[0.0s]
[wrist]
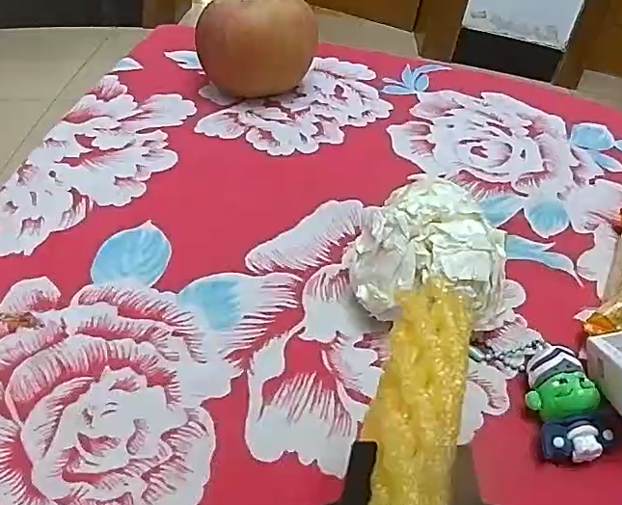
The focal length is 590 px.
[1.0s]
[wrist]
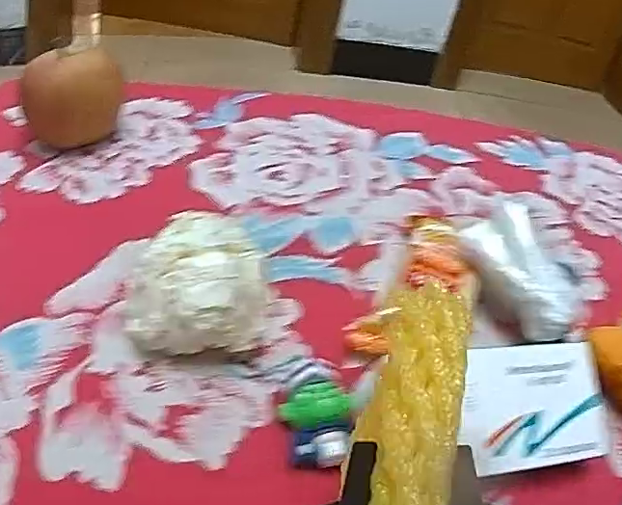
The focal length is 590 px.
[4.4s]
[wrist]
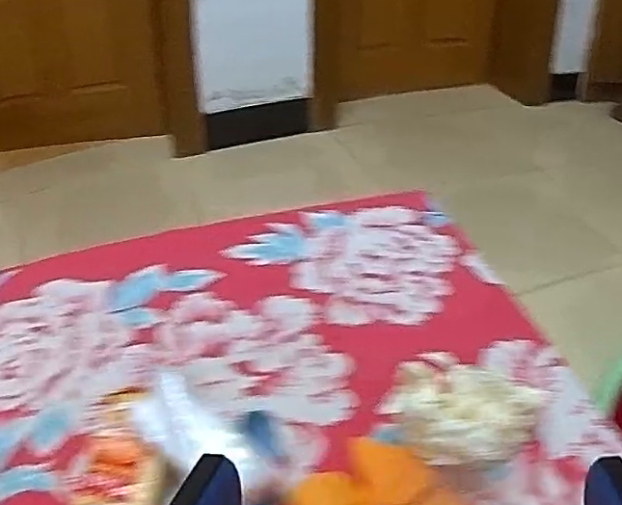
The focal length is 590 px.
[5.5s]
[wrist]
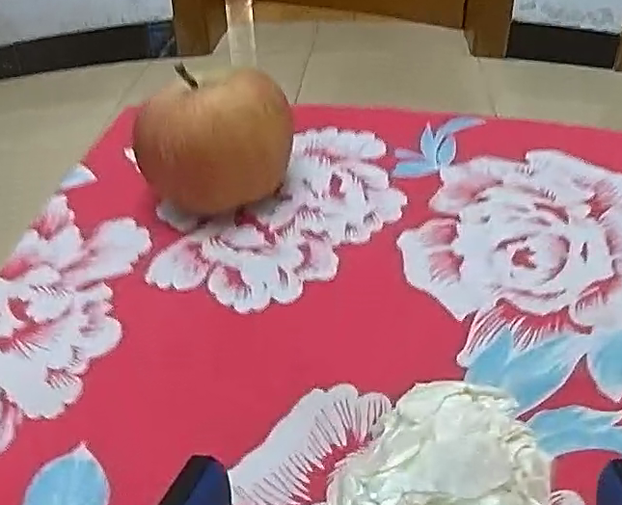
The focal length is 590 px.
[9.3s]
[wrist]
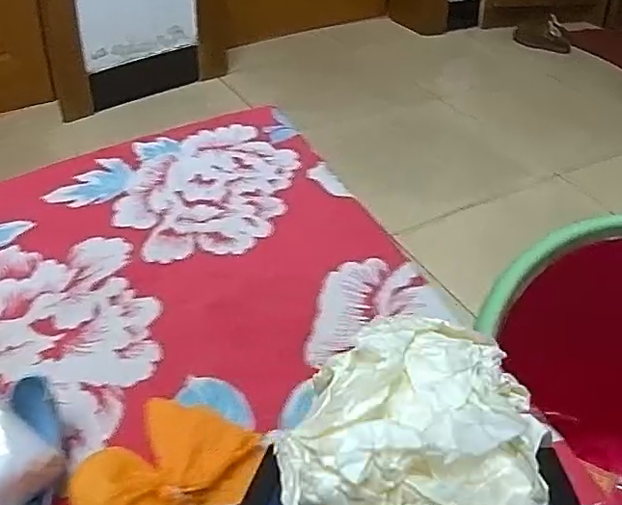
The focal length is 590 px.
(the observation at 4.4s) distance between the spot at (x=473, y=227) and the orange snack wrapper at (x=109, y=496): 1326 mm
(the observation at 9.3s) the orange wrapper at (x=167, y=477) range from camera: 178 mm
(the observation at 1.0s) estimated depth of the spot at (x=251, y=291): 238 mm
